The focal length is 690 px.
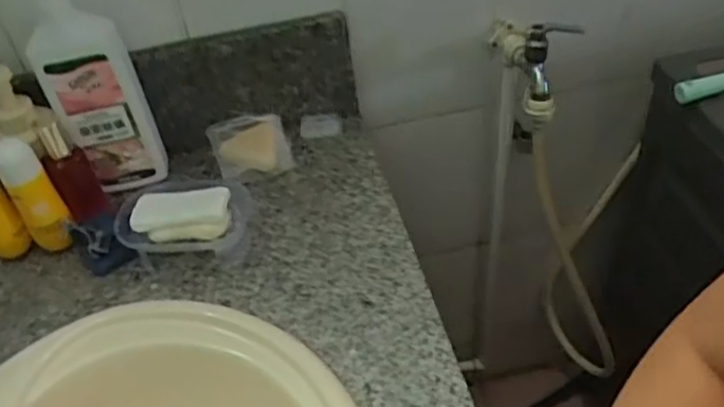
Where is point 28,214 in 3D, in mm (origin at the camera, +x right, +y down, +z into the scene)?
(-367, 12, 756)

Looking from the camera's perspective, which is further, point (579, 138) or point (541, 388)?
point (541, 388)

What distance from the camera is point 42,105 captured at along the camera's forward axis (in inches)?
30.54

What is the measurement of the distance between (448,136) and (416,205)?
0.172m

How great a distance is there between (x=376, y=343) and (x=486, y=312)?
0.680 metres

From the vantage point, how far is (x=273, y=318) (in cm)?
71.1

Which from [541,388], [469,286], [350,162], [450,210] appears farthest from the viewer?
[541,388]

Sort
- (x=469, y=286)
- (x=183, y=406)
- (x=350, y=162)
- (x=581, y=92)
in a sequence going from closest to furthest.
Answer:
1. (x=183, y=406)
2. (x=350, y=162)
3. (x=581, y=92)
4. (x=469, y=286)

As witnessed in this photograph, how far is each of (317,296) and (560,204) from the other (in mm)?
577

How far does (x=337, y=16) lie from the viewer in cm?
80.3

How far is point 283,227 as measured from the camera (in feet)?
2.608

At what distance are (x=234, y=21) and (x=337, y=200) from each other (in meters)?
0.290

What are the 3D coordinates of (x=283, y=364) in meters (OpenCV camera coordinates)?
(-0.076, 0.155, 0.664)

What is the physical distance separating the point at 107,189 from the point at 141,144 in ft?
0.247

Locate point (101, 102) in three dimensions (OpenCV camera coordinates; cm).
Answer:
(-29.4, -11.4, 77.6)

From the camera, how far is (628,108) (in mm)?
993

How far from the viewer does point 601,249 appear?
1023 millimetres

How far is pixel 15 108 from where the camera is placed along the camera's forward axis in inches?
29.85

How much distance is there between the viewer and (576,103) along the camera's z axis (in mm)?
975

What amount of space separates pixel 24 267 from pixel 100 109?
0.204 meters

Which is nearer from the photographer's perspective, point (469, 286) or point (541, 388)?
point (469, 286)

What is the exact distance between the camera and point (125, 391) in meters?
0.674

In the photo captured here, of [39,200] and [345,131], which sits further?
[345,131]
